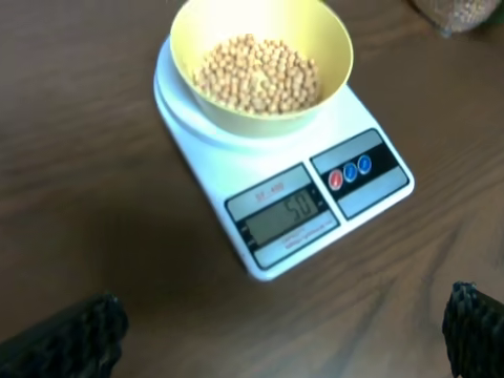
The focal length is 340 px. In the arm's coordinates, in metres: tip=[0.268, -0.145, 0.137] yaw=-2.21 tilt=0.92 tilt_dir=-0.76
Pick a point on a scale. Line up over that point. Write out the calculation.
Scale: pixel (368, 200)
Where the gripper would land: (248, 336)
Offset right in the picture ≈ 0.085 m
Offset up in the picture ≈ 0.097 m
Picture right, in the arm's axes = (cos(yaw), sin(yaw)) = (cos(-2.21), sin(-2.21)) = (-0.597, -0.803)
Picture up, in the arm's axes = (-sin(yaw), cos(yaw)) = (0.803, -0.597)
Move = offset right * picture right + offset up * picture up = 0.085 * (-0.597, -0.803) + 0.097 * (0.803, -0.597) = (0.027, -0.126) m
New position = tip + move = (0.268, -0.145) + (0.027, -0.126) = (0.295, -0.271) m
Distance to move = sqrt(0.027^2 + (-0.126)^2) = 0.129 m
Lined up to begin with (within 0.02 m)? 0.129 >= 0.02, so no
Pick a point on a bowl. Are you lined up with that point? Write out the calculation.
Bowl: pixel (264, 33)
Where the gripper would land: (248, 336)
Offset right in the picture ≈ -0.004 m
Offset up in the picture ≈ 0.221 m
Picture right, in the arm's axes = (cos(yaw), sin(yaw)) = (cos(-2.21), sin(-2.21)) = (-0.597, -0.803)
Picture up, in the arm's axes = (-sin(yaw), cos(yaw)) = (0.803, -0.597)
Move = offset right * picture right + offset up * picture up = -0.004 * (-0.597, -0.803) + 0.221 * (0.803, -0.597) = (0.180, -0.129) m
New position = tip + move = (0.268, -0.145) + (0.180, -0.129) = (0.448, -0.274) m
Distance to move = sqrt(0.180^2 + (-0.129)^2) = 0.221 m
Lined up (within 0.02 m)? 0.221 >= 0.02, so no
